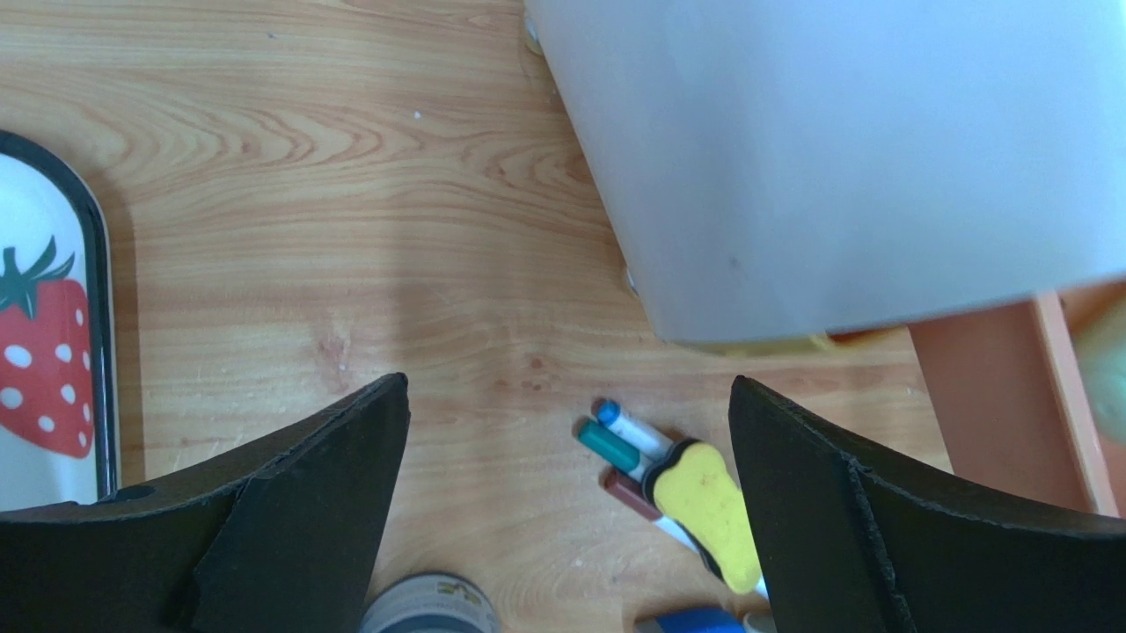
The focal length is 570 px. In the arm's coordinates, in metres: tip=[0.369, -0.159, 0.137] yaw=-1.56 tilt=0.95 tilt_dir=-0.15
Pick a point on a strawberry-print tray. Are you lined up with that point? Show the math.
Strawberry-print tray: at (60, 467)
Going straight down, the gripper lands at: (510, 376)
Error right in the picture ≈ -0.180 m
Error up in the picture ≈ -0.037 m
Picture right, in the arm's axes = (cos(yaw), sin(yaw)) = (cos(-1.56), sin(-1.56)) = (0.011, -1.000)
Picture up, in the arm's axes = (-sin(yaw), cos(yaw)) = (1.000, 0.011)
Move = error right · picture right + error up · picture up = -0.180 · (0.011, -1.000) + (-0.037) · (1.000, 0.011) = (-0.039, 0.180) m
New position = tip + move = (0.369, -0.159) + (-0.039, 0.180) = (0.330, 0.021) m
Length of the move = √((-0.039)² + 0.180²) = 0.184 m
Lined up (within 0.02 m)? 0.184 ≥ 0.02, so no
